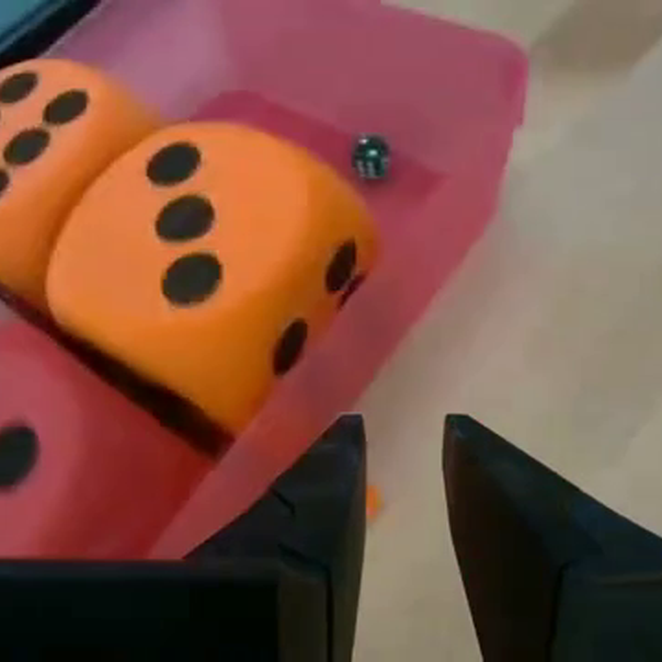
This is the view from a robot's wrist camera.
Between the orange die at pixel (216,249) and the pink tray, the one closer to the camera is the orange die.
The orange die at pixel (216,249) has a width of 8.6 centimeters.
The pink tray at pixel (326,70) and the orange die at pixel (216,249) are 13.6 centimeters apart.
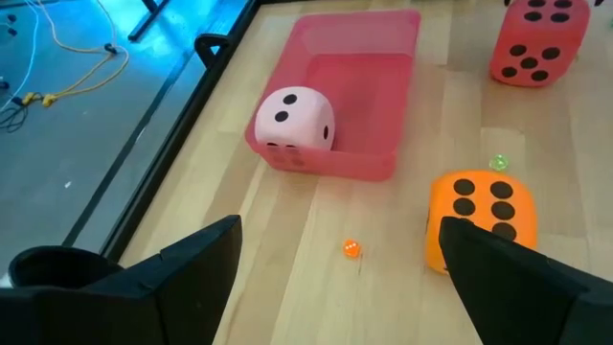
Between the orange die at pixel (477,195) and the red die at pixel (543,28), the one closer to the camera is the orange die.
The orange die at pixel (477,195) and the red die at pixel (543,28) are 21.3 centimeters apart.
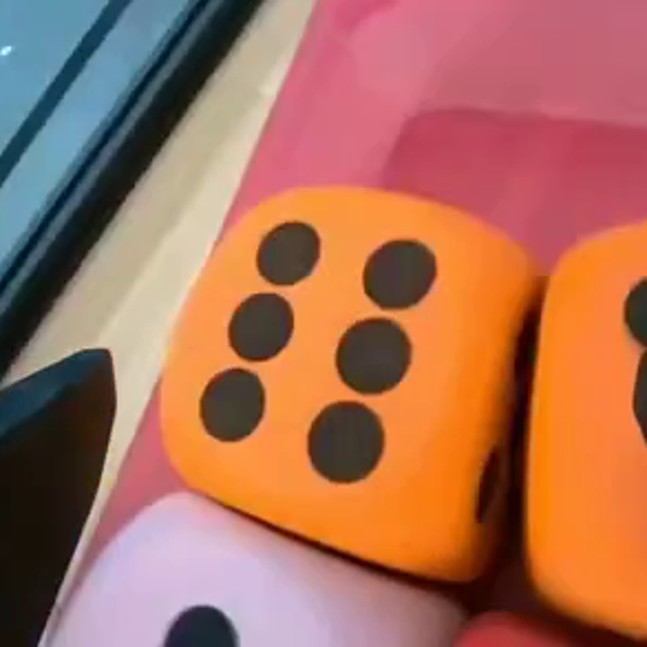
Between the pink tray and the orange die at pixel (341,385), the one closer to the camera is the orange die.
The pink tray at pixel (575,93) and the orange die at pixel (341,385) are 15.5 centimeters apart.
